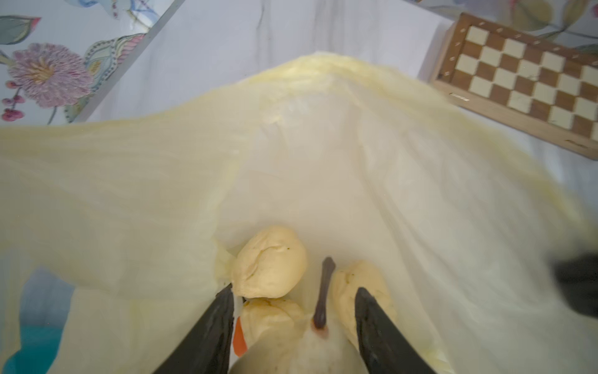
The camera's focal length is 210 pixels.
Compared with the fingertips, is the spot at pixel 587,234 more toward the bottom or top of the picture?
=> The spot at pixel 587,234 is closer to the top edge than the fingertips.
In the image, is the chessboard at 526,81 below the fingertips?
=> No.
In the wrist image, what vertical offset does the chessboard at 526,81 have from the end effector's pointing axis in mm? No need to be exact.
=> 74 millimeters up in the wrist view.
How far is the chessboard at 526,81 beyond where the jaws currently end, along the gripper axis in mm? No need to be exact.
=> Approximately 252 millimeters.
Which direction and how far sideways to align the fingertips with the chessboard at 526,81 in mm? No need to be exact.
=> Probably 317 millimeters right.
